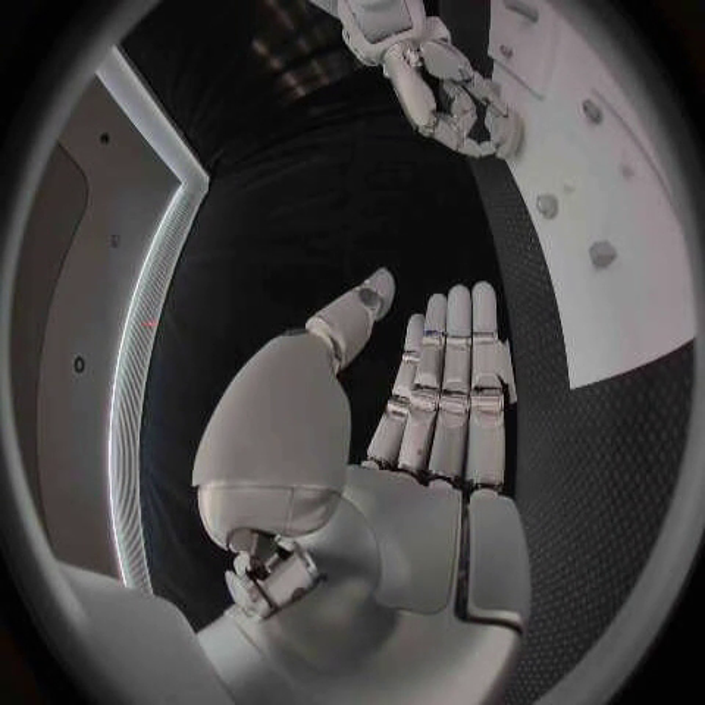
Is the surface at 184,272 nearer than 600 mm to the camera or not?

Nope

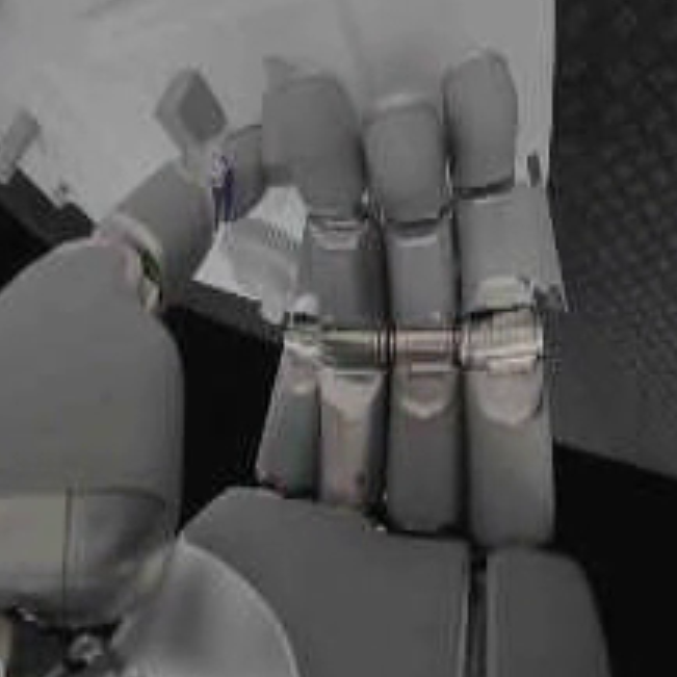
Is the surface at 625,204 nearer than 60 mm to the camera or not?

Nope

